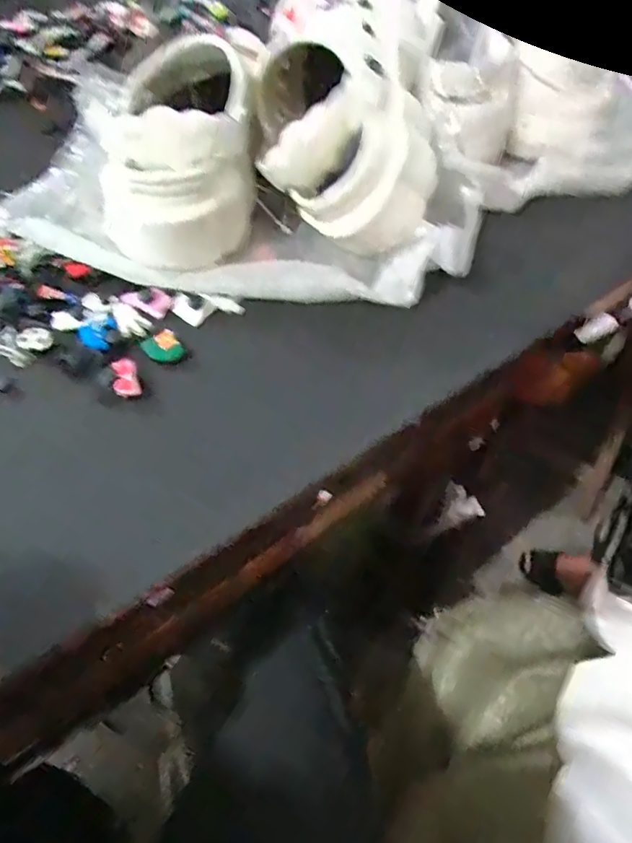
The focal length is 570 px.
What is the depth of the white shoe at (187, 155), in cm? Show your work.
Edge pixels: (175, 37), (184, 271)
Real size across the line of sight ≈ 16.6 cm
Size in pixels = √((184 − 175)² + (271 − 37)²) = 234 px
Distance from the camera = focal length × real size / size in pixels = 570 × 16.6 / 234 = 40.4 cm
